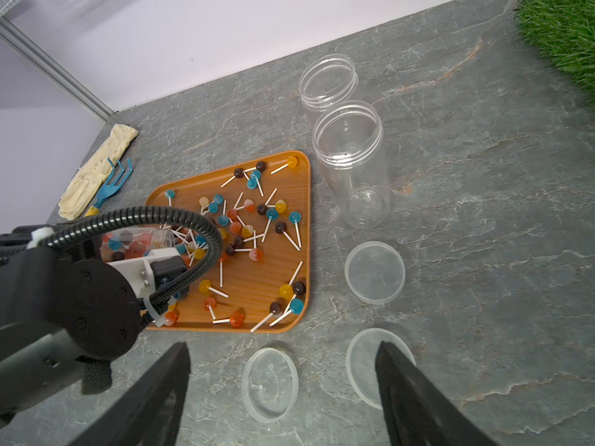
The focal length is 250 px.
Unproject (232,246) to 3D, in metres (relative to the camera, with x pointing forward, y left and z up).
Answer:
(0.322, 0.086, -0.028)

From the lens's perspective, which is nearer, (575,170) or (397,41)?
(575,170)

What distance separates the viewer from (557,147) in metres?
0.249

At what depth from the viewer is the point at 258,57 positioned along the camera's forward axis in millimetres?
511

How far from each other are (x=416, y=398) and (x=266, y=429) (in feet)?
0.705

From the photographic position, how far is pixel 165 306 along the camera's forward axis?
0.204m

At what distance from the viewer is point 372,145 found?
18.5 cm

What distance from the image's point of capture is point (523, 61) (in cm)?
29.8

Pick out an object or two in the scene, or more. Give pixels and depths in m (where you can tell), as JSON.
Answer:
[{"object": "jar", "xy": [137, 241]}, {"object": "orange tray", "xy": [257, 285], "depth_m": 0.293}]

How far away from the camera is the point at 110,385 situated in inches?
5.71

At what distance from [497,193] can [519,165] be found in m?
0.035

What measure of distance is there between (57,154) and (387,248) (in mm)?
852

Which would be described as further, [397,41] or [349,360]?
[397,41]

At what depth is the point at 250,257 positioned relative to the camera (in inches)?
11.78

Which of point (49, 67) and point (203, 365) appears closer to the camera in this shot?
point (203, 365)

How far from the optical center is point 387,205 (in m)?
0.261

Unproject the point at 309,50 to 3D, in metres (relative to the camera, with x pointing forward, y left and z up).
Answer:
(0.464, -0.022, 0.302)

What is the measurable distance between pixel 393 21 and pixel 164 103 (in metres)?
0.526
